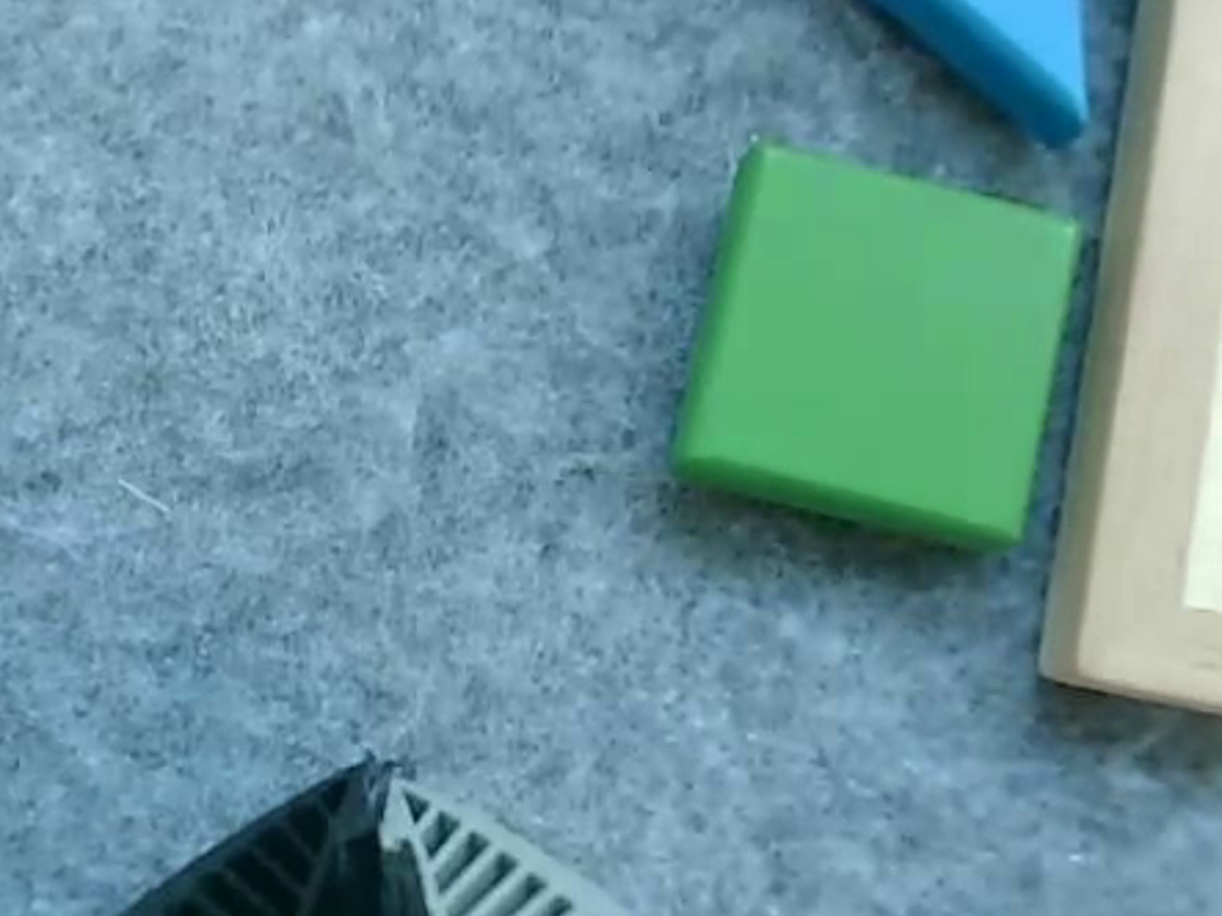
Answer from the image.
Q1. Let's figure out how wide the green square block at (884, 324) is.
A1. about 1.4 in

Q2. Find the distance between the green square block at (884, 324) and the camera.
A2. about 4.9 in

